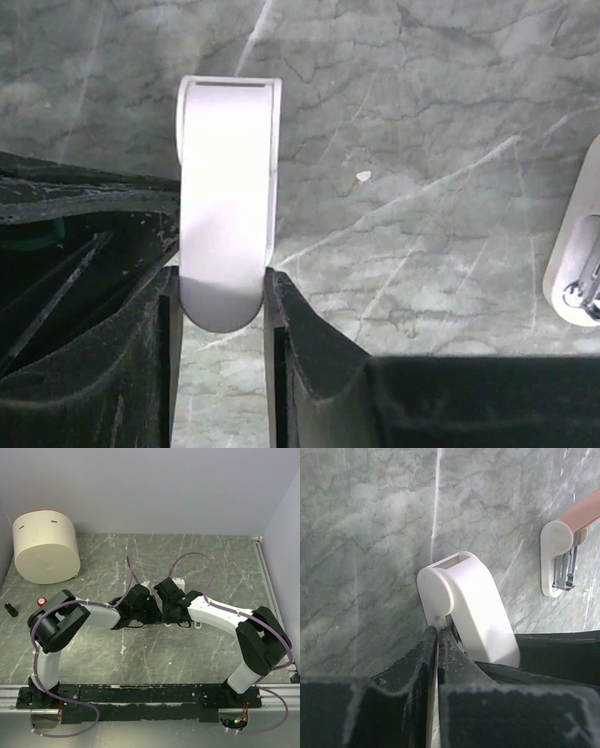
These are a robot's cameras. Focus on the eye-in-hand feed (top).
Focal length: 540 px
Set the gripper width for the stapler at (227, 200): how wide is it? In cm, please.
2.4 cm
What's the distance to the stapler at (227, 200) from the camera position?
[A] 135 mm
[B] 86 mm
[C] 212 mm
A
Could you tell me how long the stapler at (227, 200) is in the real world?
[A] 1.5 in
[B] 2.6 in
B
